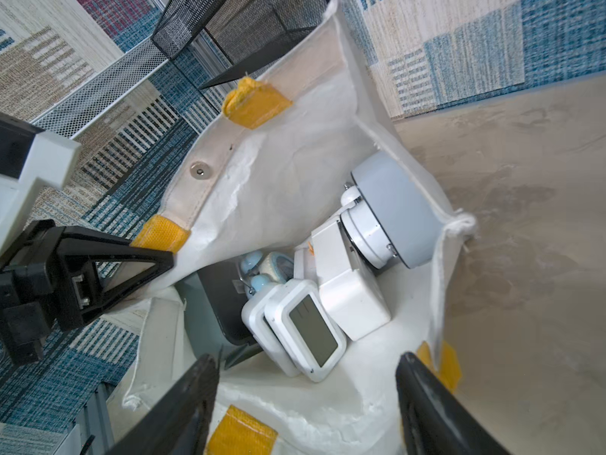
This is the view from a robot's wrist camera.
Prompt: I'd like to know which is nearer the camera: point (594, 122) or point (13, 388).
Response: Point (594, 122) is closer.

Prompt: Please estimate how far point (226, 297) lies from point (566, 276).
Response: About 32.5 centimetres, straight-line.

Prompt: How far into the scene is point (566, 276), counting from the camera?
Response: It's 22.2 centimetres away.

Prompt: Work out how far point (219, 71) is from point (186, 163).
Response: Close to 60.0 centimetres.

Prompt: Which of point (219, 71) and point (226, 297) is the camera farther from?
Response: I'd go with point (219, 71).

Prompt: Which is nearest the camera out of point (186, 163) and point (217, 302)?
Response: Point (186, 163) is closer to the camera.

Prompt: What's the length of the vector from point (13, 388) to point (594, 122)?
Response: Close to 100.9 centimetres.

